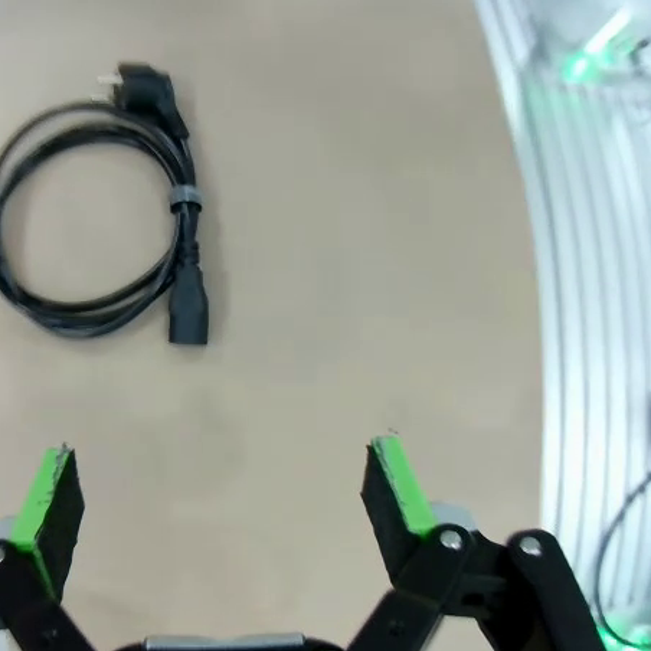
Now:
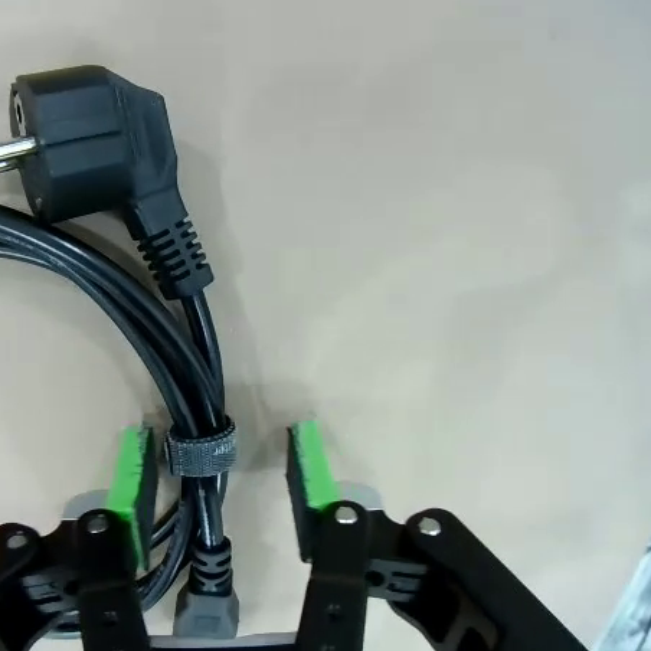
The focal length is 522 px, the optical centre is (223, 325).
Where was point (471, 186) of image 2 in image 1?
[306, 100]
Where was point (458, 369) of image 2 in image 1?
[316, 175]
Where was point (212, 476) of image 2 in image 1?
[188, 201]
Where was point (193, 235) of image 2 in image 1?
[181, 116]
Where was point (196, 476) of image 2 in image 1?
[180, 201]
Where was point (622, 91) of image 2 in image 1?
[393, 52]
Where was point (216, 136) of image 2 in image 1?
[193, 94]
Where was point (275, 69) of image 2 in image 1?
[215, 71]
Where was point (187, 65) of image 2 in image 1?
[181, 73]
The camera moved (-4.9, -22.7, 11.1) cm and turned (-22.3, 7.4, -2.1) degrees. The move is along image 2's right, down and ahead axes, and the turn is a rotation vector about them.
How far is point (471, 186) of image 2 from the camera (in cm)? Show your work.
In image 1: (306, 100)
Lens distortion: too large to triangulate
Estimated depth ≈ 14.4 cm
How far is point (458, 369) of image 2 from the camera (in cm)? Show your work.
In image 1: (316, 175)
Lens distortion: too large to triangulate
Estimated depth ≈ 15.8 cm
